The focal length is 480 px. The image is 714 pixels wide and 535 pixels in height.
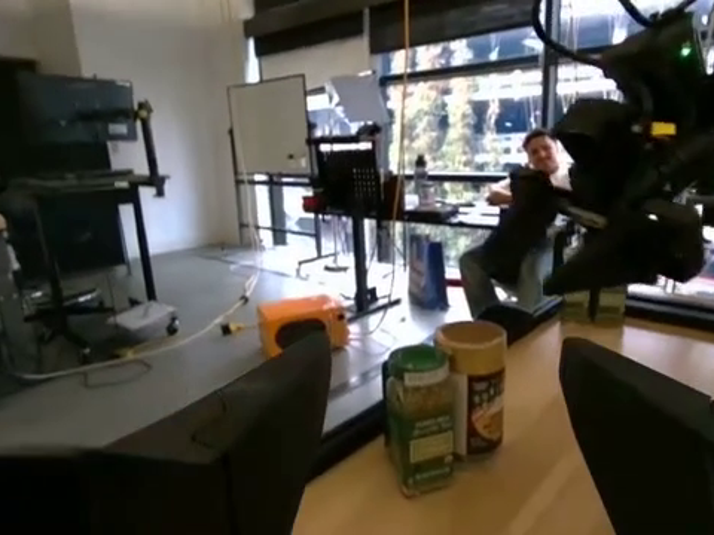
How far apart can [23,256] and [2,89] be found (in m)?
0.96

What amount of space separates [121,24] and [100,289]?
7.137 feet

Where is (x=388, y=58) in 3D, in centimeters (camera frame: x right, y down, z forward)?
(26.6, -168.3, 387.8)

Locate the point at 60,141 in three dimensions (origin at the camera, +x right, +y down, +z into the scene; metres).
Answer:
(-1.680, -0.717, 2.913)

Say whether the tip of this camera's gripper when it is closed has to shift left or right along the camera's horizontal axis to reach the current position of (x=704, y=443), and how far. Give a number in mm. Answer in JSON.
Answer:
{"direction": "right", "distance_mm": 23}

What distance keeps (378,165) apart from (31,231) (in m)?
2.10

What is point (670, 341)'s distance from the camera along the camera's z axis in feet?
1.95

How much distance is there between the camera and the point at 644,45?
0.34 m

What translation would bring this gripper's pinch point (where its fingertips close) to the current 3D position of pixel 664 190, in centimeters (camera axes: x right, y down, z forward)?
(21.3, -7.9, 23.7)

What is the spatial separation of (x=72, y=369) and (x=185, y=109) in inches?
106.28

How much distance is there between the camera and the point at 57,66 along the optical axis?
403.0 centimetres

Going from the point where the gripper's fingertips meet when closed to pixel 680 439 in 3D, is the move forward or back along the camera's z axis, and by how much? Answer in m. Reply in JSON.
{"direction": "back", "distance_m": 0.046}

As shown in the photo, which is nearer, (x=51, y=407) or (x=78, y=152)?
(x=51, y=407)

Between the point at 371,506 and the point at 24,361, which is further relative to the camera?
the point at 24,361

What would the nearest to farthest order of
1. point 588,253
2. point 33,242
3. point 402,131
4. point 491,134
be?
point 588,253 < point 33,242 < point 491,134 < point 402,131

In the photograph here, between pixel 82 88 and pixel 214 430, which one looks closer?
pixel 214 430

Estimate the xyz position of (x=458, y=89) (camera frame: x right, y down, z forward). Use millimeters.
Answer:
(750, -1300, 3470)

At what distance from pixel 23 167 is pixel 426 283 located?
2.57 metres

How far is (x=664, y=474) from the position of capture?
6.5 centimetres

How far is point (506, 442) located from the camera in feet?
1.37

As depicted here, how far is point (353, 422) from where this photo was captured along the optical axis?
1.443 ft

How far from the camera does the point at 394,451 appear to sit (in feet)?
1.22

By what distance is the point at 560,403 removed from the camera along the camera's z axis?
0.47m

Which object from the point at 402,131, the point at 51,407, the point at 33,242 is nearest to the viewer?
the point at 51,407

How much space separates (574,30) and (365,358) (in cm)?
245.4

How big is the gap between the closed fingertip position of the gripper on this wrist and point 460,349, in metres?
0.27

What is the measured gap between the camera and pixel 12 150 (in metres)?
3.04
